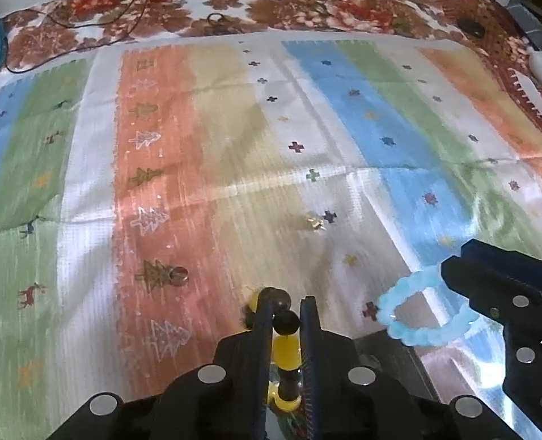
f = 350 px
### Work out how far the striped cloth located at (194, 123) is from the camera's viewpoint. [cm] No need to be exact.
Its depth is about 46 cm.

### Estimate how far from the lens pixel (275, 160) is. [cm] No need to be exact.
The depth is 42 cm.

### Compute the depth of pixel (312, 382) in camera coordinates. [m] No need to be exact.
I'd estimate 0.08 m.

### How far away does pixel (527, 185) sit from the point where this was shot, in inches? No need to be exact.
I'd estimate 18 in.

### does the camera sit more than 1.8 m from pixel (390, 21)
No

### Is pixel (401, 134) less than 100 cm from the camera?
Yes

